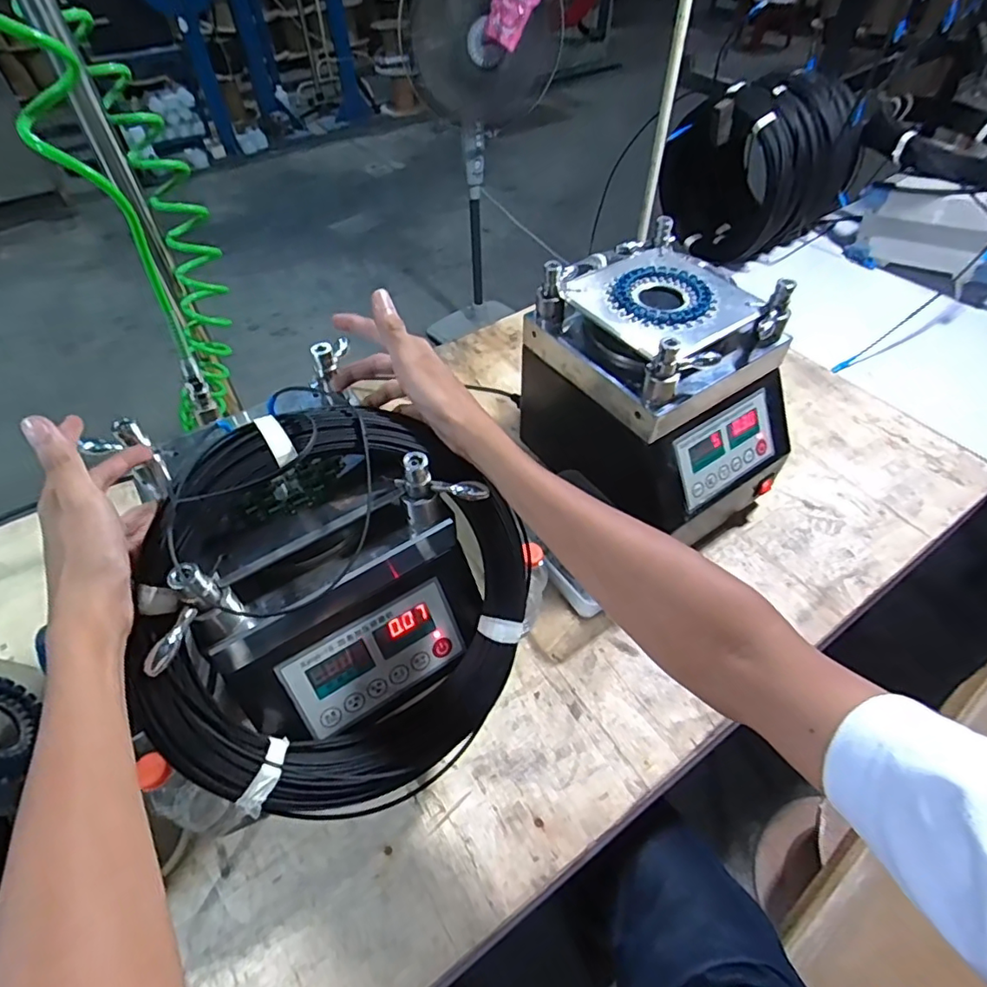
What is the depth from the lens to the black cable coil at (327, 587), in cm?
43.8
